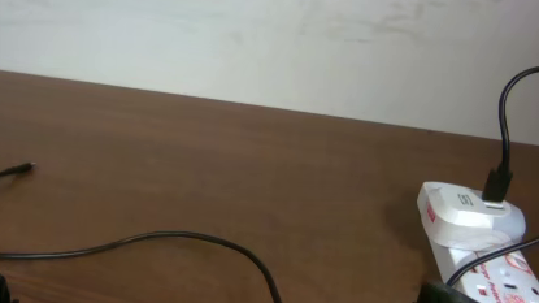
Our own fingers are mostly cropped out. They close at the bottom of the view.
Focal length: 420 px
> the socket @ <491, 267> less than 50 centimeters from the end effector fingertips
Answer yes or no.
Yes
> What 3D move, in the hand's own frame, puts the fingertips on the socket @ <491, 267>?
21.1 centimeters right; 14.9 centimeters down; 18.3 centimeters forward
